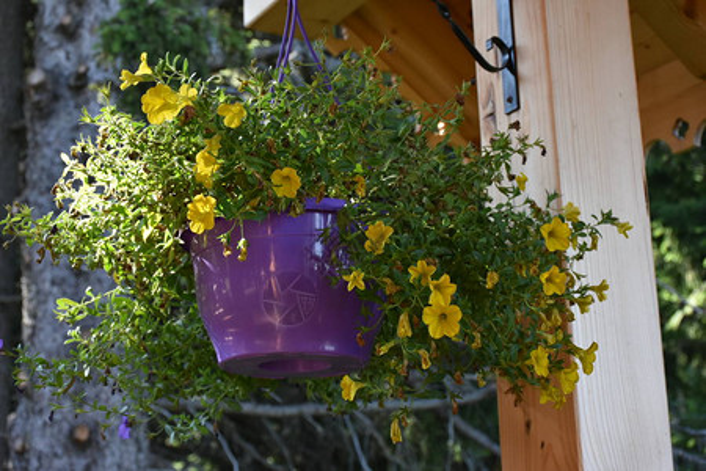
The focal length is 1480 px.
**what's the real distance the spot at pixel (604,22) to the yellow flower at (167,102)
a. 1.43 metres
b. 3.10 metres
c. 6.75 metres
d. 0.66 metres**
d

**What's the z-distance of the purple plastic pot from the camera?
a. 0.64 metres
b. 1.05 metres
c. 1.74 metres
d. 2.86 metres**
c

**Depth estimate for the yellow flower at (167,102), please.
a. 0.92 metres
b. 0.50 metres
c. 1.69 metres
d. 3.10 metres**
c

